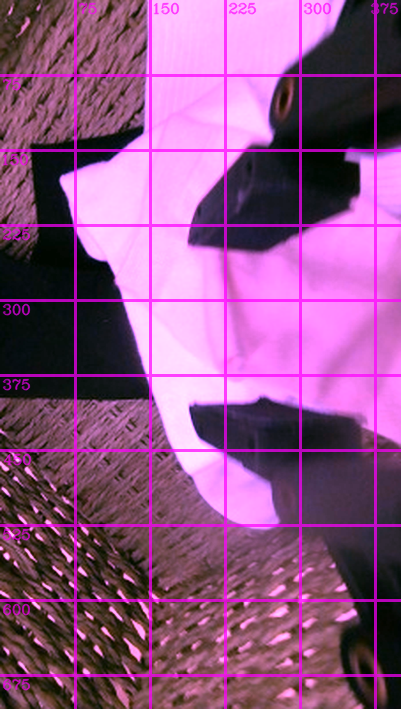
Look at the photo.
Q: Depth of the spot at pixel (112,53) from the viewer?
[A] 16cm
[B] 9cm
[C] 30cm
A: A
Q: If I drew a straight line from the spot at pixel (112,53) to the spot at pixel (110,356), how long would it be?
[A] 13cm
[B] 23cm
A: A
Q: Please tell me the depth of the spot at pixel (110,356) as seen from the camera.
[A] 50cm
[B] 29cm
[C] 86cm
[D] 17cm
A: D
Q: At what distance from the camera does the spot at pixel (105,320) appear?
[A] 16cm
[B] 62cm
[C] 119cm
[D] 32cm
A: A
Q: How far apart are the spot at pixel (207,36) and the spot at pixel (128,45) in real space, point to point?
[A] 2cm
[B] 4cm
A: B
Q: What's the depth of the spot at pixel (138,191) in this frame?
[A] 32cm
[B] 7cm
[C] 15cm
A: C
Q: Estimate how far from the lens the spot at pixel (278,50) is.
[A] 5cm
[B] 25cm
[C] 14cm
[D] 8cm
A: C
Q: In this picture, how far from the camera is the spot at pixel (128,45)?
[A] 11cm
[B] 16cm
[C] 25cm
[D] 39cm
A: B
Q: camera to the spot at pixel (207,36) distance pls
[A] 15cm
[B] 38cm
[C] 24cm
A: A
